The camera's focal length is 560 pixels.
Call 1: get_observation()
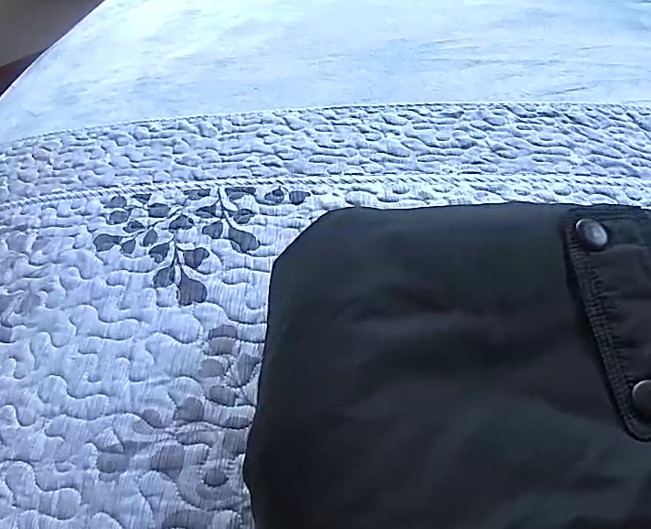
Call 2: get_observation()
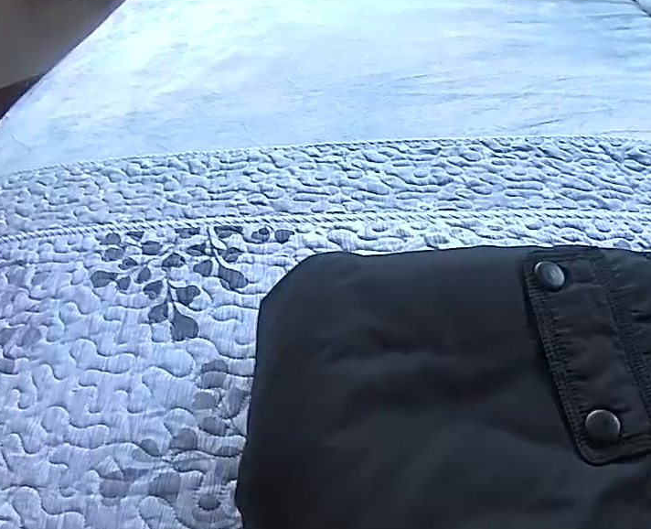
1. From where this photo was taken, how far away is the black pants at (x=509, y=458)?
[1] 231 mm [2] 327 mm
1
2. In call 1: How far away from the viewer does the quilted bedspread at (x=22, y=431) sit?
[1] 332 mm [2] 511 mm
1
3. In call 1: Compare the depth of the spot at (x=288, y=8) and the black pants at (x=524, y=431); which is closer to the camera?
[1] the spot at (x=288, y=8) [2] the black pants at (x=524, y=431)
2
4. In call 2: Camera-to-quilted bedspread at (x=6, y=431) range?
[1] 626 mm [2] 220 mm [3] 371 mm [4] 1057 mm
3
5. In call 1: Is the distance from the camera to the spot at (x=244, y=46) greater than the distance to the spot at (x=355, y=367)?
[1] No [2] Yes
2
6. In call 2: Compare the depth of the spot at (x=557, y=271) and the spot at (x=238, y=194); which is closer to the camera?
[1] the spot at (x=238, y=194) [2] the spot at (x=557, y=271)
2
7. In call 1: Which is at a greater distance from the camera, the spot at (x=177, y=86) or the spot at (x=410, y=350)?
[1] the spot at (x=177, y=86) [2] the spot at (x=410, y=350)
1
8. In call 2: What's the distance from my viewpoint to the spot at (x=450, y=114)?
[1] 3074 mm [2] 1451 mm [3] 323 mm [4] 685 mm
4
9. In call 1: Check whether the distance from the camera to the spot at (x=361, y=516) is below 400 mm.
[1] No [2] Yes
2
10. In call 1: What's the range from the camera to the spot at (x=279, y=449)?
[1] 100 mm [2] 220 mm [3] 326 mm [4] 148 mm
2
